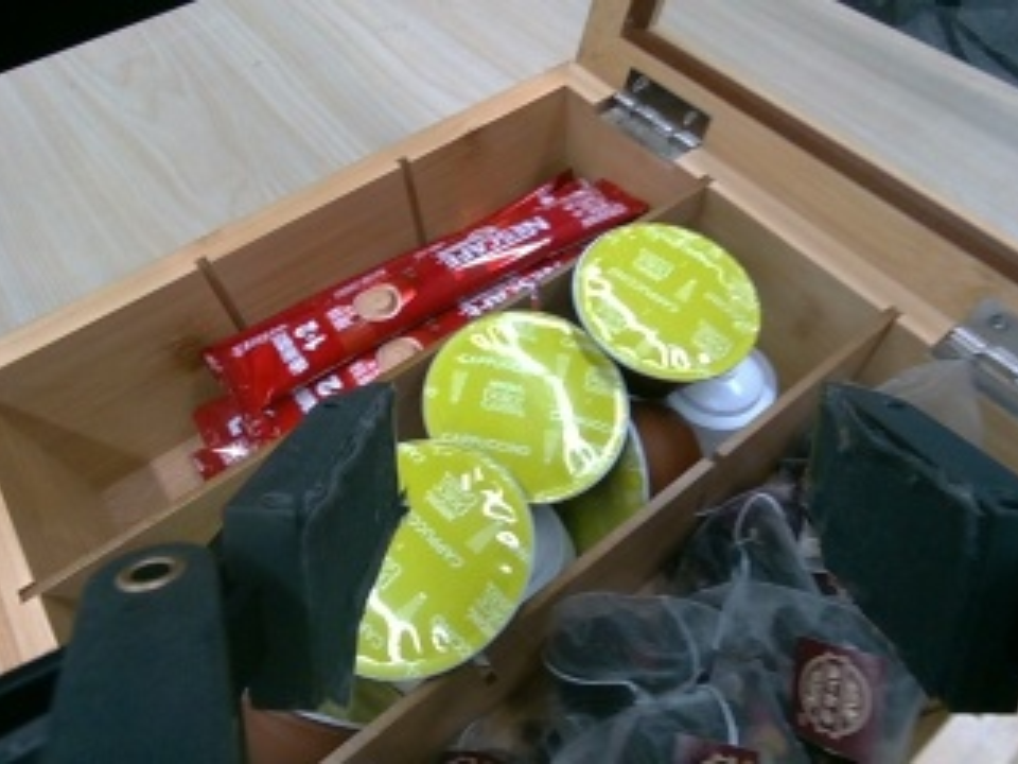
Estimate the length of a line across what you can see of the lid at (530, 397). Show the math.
True size ~ 5.3 cm
Endpoints: (447, 344), (618, 454)
Size in the image = sqrt((618 - 447)**2 + (454 - 344)**2) = 203 px
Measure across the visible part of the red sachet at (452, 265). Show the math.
True size ~ 14.9 cm
Endpoints: (222, 385), (609, 185)
Size in the image = sqrt((609 - 222)**2 + (385 - 185)**2) = 436 px
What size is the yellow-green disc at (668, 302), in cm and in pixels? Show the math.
True size ~ 5.2 cm
Endpoints: (601, 235), (729, 363)
Size in the image = sqrt((729 - 601)**2 + (363 - 235)**2) = 181 px
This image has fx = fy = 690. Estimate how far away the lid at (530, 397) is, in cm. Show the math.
Distance from the camera = focal length * true size / size in the image = 690 * 5.3 / 203 = 18.0 cm
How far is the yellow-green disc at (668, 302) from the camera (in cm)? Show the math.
Distance from the camera = focal length * true size / size in the image = 690 * 5.2 / 181 = 19.8 cm
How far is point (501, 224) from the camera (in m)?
0.236
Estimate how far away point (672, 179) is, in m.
0.227
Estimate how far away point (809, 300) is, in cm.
20.6
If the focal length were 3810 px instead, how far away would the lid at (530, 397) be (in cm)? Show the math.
Distance from the camera = focal length * true size / size in the image = 3810 * 5.3 / 203 = 99.5 cm
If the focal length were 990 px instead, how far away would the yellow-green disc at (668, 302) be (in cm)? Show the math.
Distance from the camera = focal length * true size / size in the image = 990 * 5.2 / 181 = 28.4 cm
